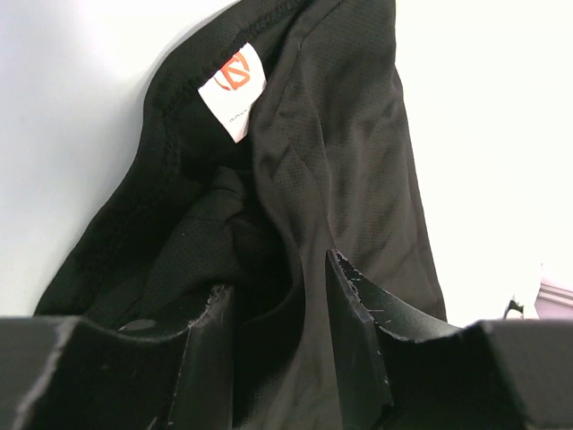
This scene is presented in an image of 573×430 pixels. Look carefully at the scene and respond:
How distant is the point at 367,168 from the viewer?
0.204 meters

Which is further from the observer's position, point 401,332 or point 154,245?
point 154,245

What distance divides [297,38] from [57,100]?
9.9 cm

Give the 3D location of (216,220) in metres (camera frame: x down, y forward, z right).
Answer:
(0.003, 0.127, -0.026)

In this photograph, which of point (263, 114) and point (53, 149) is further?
point (263, 114)

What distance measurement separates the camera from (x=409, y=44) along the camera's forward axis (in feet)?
0.683

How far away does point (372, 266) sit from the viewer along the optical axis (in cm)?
22.3

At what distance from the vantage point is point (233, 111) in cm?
13.6

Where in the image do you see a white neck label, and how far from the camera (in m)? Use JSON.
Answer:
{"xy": [234, 90], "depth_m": 0.135}

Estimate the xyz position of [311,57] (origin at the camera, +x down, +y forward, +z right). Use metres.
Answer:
(-0.072, 0.161, 0.010)

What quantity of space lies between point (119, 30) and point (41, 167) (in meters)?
0.046

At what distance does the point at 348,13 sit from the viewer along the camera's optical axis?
16.5 cm

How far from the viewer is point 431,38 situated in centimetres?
22.4

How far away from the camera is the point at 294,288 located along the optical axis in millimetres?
147

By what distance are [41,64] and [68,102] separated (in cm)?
1.0

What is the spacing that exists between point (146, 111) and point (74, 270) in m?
0.056

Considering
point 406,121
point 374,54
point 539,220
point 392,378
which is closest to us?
point 392,378

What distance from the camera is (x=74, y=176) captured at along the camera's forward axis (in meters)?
0.103
